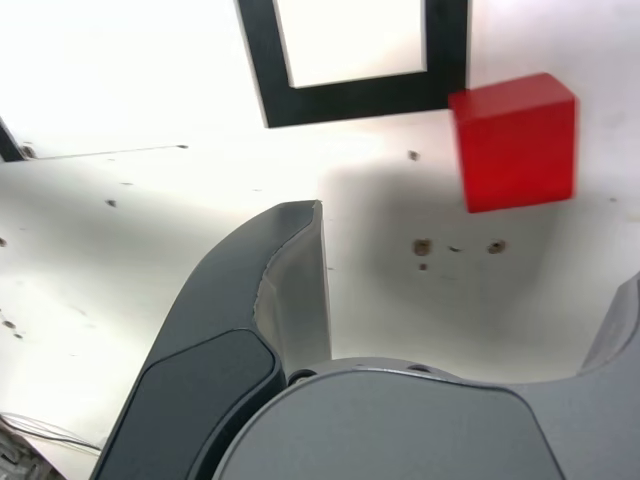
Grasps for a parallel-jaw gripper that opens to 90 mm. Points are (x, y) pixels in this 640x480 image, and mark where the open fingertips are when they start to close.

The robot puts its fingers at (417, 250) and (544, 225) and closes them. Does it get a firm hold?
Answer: No

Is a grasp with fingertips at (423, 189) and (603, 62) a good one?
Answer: Yes

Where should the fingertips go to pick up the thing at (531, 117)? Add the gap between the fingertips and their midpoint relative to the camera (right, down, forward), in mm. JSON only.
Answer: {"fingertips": [[431, 153], [586, 120]], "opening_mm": 63, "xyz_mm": [83, -45, 171]}

